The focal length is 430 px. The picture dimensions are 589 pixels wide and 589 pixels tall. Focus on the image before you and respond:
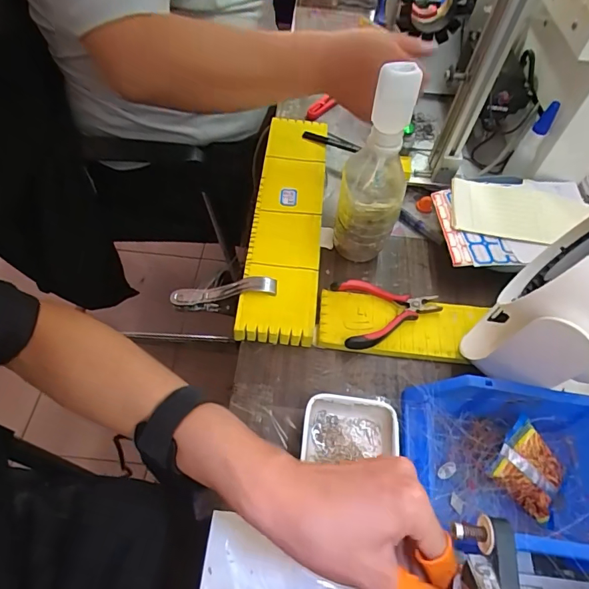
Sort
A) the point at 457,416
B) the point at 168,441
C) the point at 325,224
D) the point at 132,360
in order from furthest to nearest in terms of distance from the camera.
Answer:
the point at 325,224
the point at 457,416
the point at 132,360
the point at 168,441

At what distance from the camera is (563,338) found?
12.56 inches

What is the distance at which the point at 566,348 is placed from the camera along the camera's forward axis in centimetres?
32.4

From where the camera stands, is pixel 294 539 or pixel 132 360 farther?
pixel 132 360

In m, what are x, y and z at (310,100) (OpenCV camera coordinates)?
(0.025, -0.315, 0.704)

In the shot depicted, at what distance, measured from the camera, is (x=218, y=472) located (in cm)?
27.3

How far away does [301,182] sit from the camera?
56.0 centimetres

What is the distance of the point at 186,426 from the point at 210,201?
0.542 m

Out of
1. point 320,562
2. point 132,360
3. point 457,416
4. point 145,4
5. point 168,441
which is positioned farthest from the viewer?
point 145,4

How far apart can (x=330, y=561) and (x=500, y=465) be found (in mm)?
189

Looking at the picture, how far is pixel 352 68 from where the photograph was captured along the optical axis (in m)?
0.465

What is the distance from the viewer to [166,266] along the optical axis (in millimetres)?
1427

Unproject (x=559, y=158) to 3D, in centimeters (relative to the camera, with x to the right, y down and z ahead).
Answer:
(32.3, -16.6, 52.8)

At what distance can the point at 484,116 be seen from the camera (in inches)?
22.95

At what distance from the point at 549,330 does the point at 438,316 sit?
0.149 meters

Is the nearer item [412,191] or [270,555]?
[270,555]

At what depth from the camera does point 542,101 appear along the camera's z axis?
537 millimetres

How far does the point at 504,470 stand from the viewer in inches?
14.19

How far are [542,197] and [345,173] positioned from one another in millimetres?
281

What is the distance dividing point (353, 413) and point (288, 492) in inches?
5.99

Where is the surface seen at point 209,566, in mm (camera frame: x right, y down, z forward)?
(-66, 212, 338)

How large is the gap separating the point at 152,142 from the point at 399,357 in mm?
507
